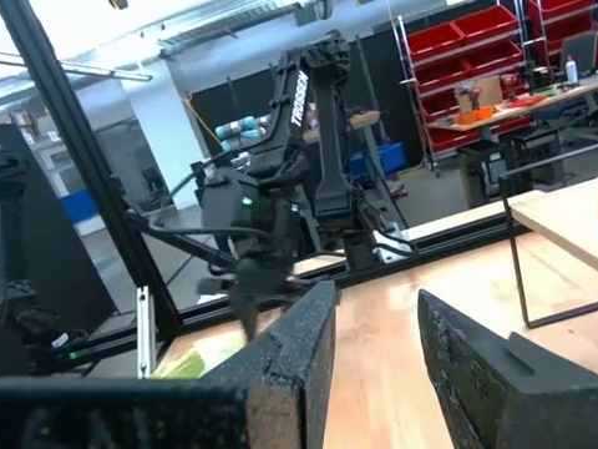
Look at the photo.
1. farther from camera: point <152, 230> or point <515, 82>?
point <515, 82>
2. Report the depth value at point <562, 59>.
3110 millimeters
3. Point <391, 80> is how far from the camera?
4073 millimeters
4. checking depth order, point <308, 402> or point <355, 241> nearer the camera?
point <308, 402>
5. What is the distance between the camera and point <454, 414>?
78 millimeters
